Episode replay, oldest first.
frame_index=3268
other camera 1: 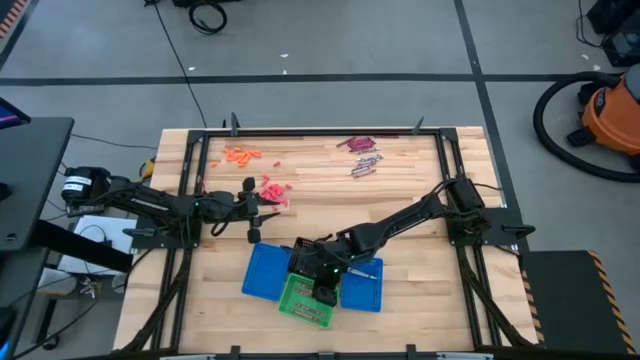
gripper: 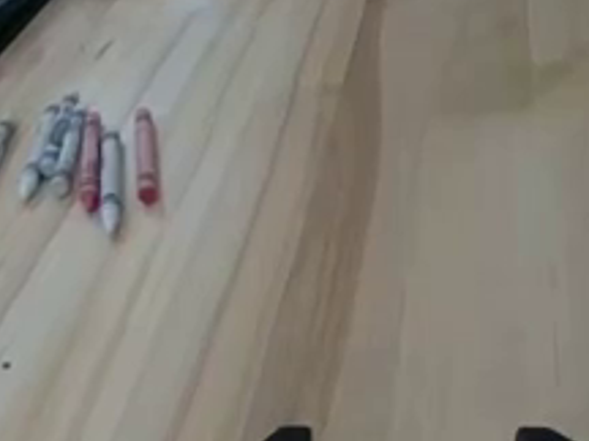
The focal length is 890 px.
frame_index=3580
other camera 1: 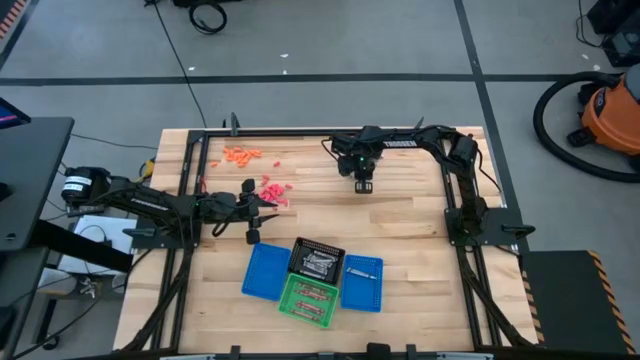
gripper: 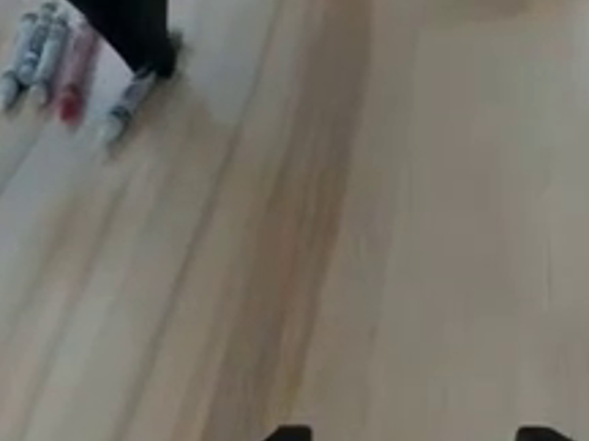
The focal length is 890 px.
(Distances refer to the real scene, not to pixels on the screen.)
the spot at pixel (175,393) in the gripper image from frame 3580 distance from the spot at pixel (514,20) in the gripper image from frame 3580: 22 cm.
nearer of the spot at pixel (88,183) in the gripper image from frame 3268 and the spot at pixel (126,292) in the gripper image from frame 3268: The spot at pixel (126,292) in the gripper image from frame 3268.
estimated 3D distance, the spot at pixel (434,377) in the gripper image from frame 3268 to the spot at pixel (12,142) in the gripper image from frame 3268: 30 cm.
